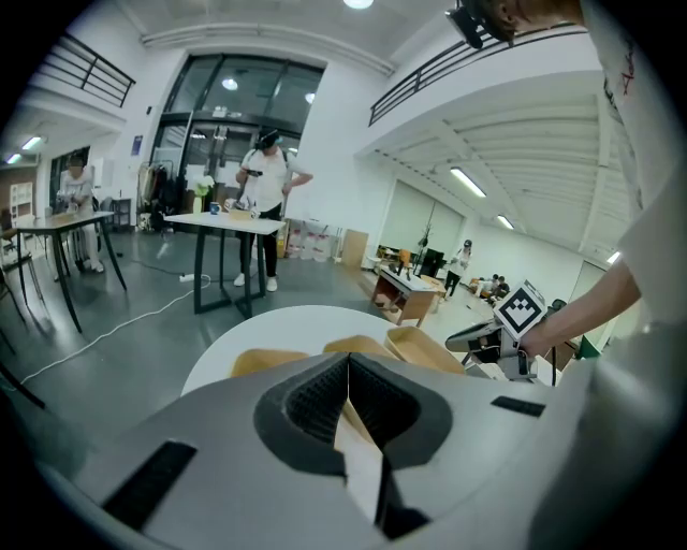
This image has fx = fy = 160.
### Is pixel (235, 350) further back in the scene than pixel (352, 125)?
Nope

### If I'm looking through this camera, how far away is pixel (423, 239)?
15 ft

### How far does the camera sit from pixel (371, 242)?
13 ft

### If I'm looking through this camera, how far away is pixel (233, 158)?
8 ft

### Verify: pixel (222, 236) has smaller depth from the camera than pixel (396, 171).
Yep

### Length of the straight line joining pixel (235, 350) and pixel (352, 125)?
14 ft

